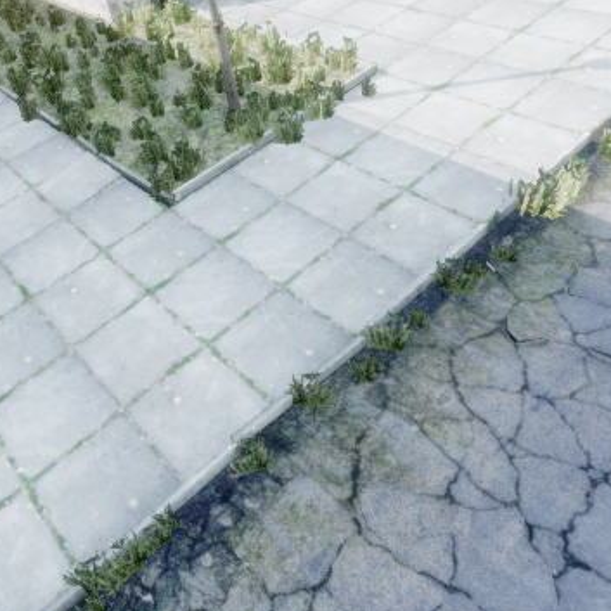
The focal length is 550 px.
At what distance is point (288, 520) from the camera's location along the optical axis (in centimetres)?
421

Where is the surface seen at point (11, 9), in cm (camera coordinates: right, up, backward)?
(-684, 692, -1156)

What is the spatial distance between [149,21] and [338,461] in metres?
8.83

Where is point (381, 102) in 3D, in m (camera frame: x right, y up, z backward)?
(1.00, 2.85, -7.88)

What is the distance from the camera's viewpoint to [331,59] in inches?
332

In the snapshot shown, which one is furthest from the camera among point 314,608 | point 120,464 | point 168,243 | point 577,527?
point 168,243

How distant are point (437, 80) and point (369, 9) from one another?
9.25ft

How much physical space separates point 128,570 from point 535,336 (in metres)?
3.80

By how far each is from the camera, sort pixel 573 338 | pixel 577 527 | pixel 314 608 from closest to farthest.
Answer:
pixel 314 608
pixel 577 527
pixel 573 338

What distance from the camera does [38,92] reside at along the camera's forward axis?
891 centimetres

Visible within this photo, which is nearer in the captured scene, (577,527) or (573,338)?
(577,527)

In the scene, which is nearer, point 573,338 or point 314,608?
point 314,608

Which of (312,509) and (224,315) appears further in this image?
(224,315)

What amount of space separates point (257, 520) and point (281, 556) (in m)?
0.31

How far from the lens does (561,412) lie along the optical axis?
477cm

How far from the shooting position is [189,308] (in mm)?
5626

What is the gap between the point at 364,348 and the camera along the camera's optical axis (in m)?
5.20

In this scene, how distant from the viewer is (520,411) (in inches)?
188

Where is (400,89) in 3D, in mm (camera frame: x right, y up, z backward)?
(1292, 3100, -8072)

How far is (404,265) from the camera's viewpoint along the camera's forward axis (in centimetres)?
586

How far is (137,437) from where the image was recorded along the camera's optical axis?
4.71 meters

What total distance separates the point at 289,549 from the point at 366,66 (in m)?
6.91

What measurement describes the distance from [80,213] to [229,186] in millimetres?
1973
